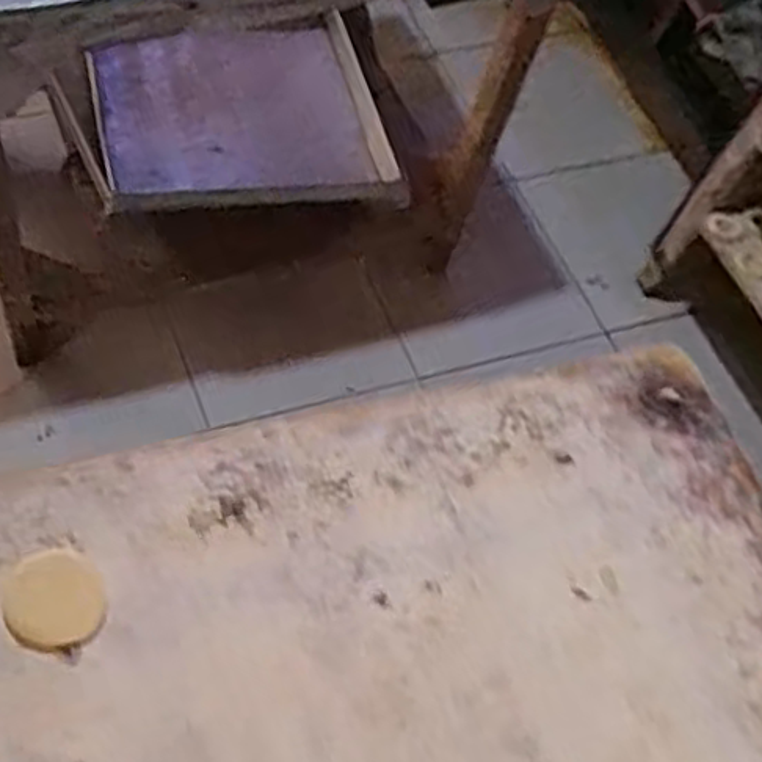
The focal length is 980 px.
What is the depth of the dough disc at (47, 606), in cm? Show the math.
Opposite edges: (0, 600), (107, 600)
Actual size ≈ 6.0 cm
Apparent size = 107 − 0 = 107 px
Distance = focal length × actual size / apparent size = 980 × 6.0 / 107 = 55.0 cm
